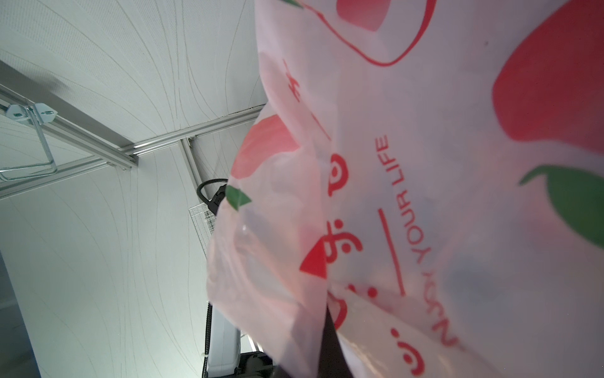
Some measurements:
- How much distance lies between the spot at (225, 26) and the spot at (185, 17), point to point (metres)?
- 0.080 m
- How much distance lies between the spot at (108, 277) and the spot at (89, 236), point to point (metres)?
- 0.131 m
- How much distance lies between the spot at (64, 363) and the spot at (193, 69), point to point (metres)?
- 0.816 m
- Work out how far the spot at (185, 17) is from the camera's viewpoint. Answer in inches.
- 15.9 in
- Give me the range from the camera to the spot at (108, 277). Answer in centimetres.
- 62.9 cm
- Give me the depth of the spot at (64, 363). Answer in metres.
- 0.575 m
